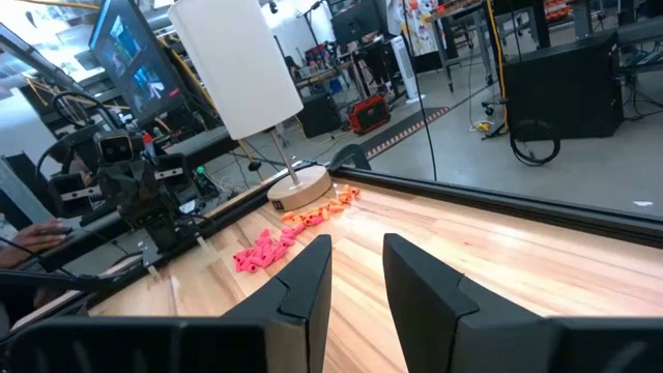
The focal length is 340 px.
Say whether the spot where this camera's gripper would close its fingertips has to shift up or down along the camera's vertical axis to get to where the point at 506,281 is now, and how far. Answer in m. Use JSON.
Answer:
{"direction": "down", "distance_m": 0.068}

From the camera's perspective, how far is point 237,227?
720 mm

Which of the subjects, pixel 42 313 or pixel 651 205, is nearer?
pixel 42 313

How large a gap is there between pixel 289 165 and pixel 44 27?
4835mm

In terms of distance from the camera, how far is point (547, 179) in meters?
1.817

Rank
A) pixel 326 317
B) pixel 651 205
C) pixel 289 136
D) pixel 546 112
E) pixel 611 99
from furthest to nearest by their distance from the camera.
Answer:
pixel 289 136 → pixel 546 112 → pixel 611 99 → pixel 651 205 → pixel 326 317

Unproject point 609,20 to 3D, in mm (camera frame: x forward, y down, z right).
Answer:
(2286, -1159, 1925)

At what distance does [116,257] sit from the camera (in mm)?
879

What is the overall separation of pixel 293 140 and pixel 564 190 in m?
3.895

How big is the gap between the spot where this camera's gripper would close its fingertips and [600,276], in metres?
0.279

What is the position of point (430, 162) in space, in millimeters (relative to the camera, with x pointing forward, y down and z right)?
(2656, -209, 795)

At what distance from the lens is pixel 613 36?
1.860 m

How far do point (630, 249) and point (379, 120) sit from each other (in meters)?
4.134

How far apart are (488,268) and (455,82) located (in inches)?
186.06

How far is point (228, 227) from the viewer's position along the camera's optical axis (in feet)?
2.438

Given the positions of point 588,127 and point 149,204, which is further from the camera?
point 588,127

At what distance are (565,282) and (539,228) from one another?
0.084 metres

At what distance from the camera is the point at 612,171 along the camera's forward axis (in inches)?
65.15

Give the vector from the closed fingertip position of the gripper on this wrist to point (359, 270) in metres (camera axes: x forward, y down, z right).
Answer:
(0.307, 0.084, 0.027)

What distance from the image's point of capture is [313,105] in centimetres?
467.2

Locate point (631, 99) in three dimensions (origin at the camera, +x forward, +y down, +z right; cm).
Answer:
(211.3, -56.4, 191.9)

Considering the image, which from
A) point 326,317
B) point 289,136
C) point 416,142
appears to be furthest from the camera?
point 289,136

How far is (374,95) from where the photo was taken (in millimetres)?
4216

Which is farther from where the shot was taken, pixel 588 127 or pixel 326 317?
pixel 588 127

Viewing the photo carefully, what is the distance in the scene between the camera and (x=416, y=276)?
77 mm

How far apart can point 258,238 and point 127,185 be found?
22.1 centimetres

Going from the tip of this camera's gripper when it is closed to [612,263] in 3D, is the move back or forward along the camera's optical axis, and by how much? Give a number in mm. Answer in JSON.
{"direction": "forward", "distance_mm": 175}
